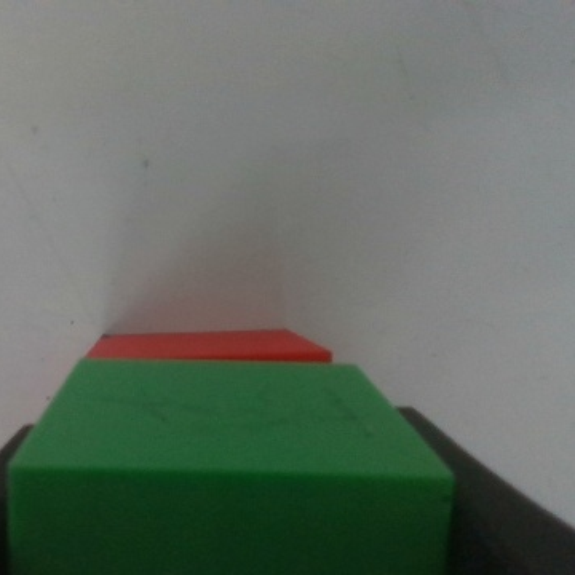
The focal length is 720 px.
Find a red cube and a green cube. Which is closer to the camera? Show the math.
Red cube: pixel (208, 345), depth ~ 18.3 cm
Green cube: pixel (232, 463), depth ~ 9.4 cm
Comparison: 9.4 < 18.3
Closer: green cube
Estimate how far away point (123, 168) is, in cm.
19.2
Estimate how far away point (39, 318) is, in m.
0.190
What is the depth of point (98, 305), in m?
0.191
